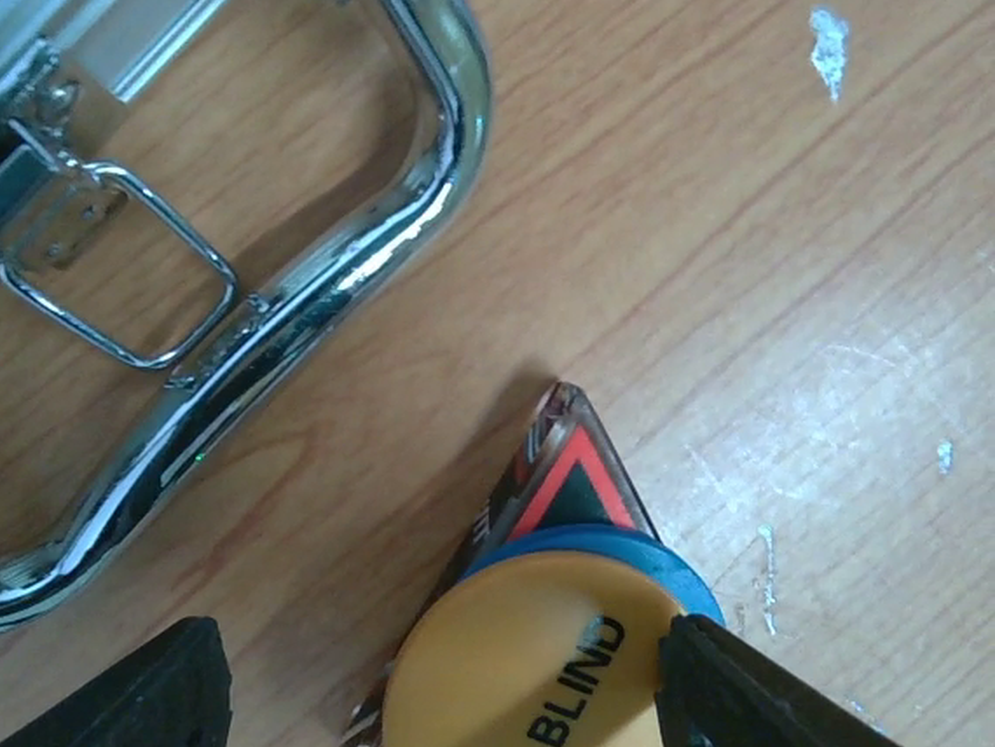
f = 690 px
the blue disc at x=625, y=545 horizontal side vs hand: Right.
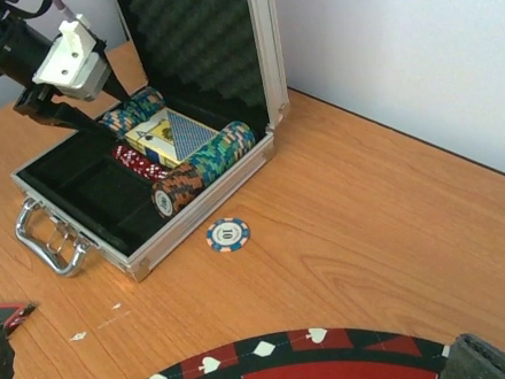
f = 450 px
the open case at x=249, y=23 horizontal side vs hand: Right.
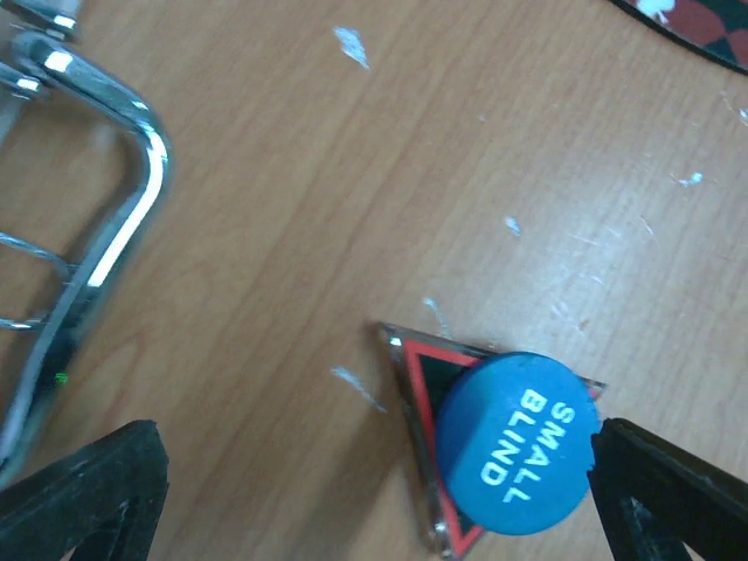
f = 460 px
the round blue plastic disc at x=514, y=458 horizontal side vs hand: Right.
